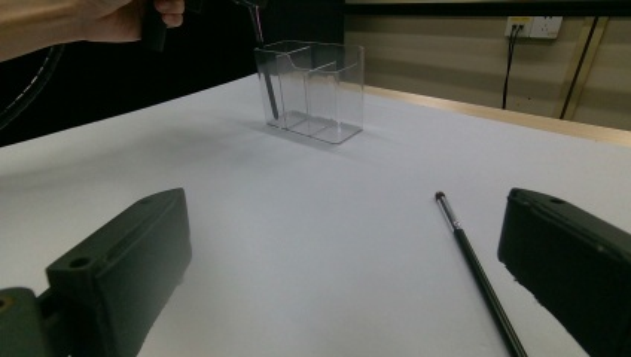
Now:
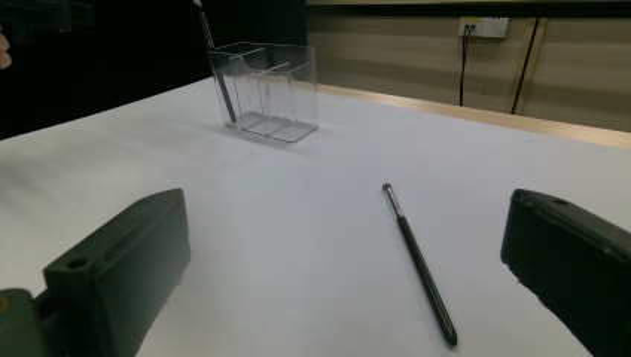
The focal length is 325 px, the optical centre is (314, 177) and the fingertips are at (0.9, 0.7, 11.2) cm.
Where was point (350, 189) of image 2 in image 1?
[399, 196]
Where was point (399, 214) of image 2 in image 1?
[456, 226]
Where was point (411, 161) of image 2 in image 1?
[463, 168]
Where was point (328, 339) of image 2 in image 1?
out of view
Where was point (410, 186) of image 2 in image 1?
[462, 194]
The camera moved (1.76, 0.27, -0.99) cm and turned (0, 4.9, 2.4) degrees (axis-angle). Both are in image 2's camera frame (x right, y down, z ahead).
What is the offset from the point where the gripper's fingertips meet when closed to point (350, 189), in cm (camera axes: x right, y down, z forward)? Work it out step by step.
In image 1: (399, 196)
Lens distortion: small
With the camera's turn undone = (399, 196) rotated by (0, -4.9, -2.4) degrees = (371, 193)
Parallax in x = 371 − 350 = 21 px
Pixels from centre = 371 − 314 = 57 px
Depth = (focal length × move right − pixels from centre × move ahead) / parallax = (325 × 1.76 − 57 × (-0.99)) / 21 = (572 − (-56.43)) / 21 = 628.43 / 21 = 29.9 cm
Right of the camera = (x − centre x) × depth / focal length = (350 − 314) × 29.9 / 325 = 3.3 cm
Down from the camera = (y − centre y) × depth / focal length = (189 − 177) × 29.9 / 325 = 1.1 cm
From the fingertips = (right, down, depth) − fingertips = (3.3, 1.1, 29.9) − (0.9, 0.7, 11.2) = (2.4, 0.4, 18.7) cm
Between the fingers? no
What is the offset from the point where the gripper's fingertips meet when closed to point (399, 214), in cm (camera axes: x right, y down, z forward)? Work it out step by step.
In image 1: (456, 226)
Lens distortion: small
With the camera's turn undone = (456, 226) rotated by (0, -4.9, -2.4) degrees = (426, 219)
Parallax in x = 426 − 399 = 27 px
Pixels from centre = 426 − 314 = 112 px
Depth = (focal length × move right − pixels from centre × move ahead) / parallax = (325 × 1.76 − 112 × (-0.99)) / 27 = (572 − (-110.88)) / 27 = 682.88 / 27 = 25.3 cm
Right of the camera = (x − centre x) × depth / focal length = (399 − 314) × 25.3 / 325 = 6.6 cm
Down from the camera = (y − centre y) × depth / focal length = (214 − 177) × 25.3 / 325 = 2.9 cm
From the fingertips = (right, down, depth) − fingertips = (6.6, 2.9, 25.3) − (0.9, 0.7, 11.2) = (5.7, 2.2, 14.1) cm
Between the fingers? no
